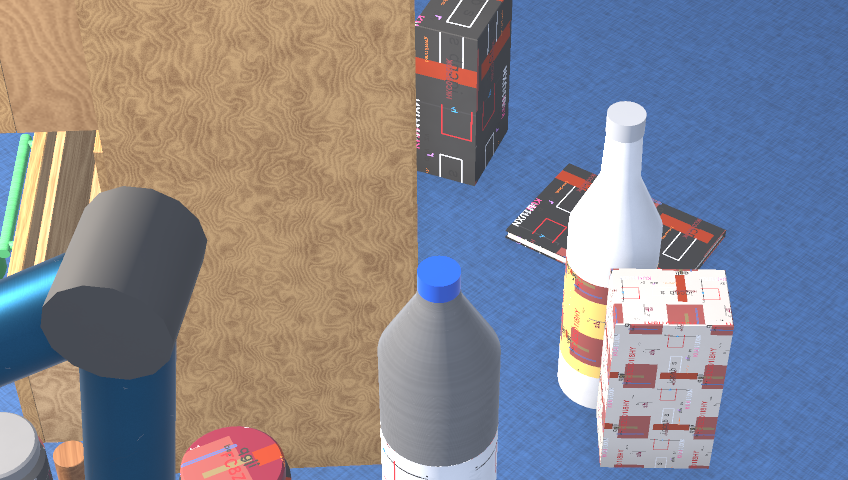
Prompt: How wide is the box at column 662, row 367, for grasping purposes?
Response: Probably around 0.10 meters.

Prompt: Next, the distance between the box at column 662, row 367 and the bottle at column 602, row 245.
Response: Roughly 0.11 meters.

